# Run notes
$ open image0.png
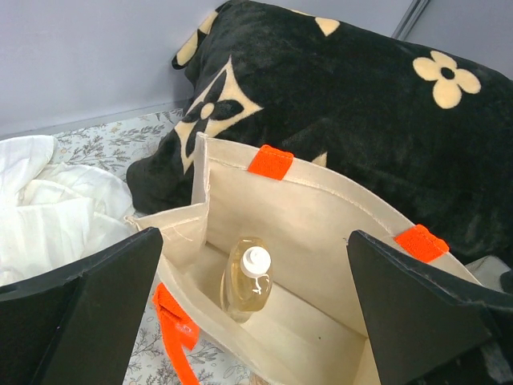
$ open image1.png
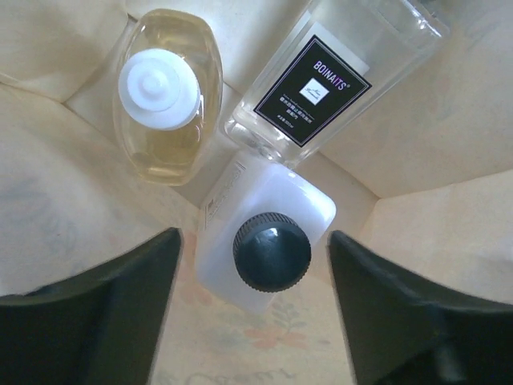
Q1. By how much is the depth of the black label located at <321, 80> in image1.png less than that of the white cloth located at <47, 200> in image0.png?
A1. 258 mm

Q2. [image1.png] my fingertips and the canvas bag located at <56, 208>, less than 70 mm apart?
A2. nope

